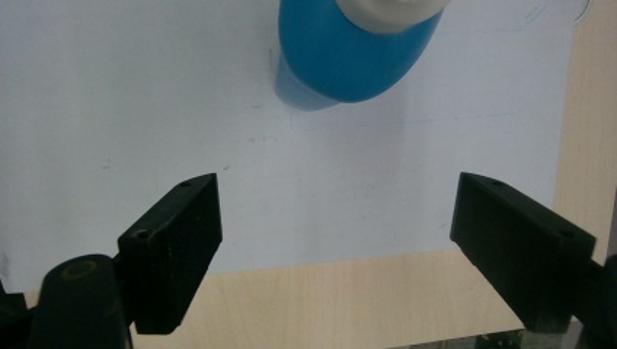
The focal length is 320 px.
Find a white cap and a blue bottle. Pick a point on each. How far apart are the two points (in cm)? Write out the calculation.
White cap: at (381, 16), depth ≈ 7.7 cm
Blue bottle: at (354, 41), depth ≈ 9.1 cm
Gap across the image ≈ 0.5 cm
Depth gap = 9.1 - 7.7 = 1.4 cm
Distance = √(gap across the image² + depth gap²) = √(0.5² + 1.4²) = 1.5 cm
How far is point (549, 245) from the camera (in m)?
0.066
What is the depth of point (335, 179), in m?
0.274
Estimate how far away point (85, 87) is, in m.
0.237
